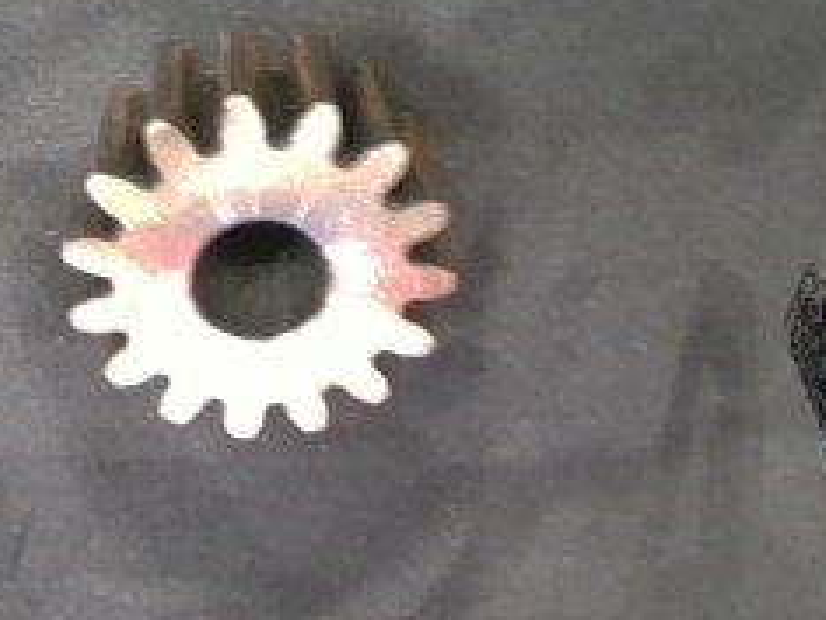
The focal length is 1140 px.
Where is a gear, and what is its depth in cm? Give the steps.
Position in the image: (243, 187)
Edges: (109, 282), (415, 248)
Size in the image = sqrt((415 - 109)**2 + (282 - 248)**2) = 308 px
Real size ~ 3.3 cm
Depth = focal length * real size / size in the image = 1140 * 3.3 / 308 = 12.2 cm
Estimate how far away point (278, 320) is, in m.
0.13
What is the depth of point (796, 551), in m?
0.18
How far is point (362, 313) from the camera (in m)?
0.12
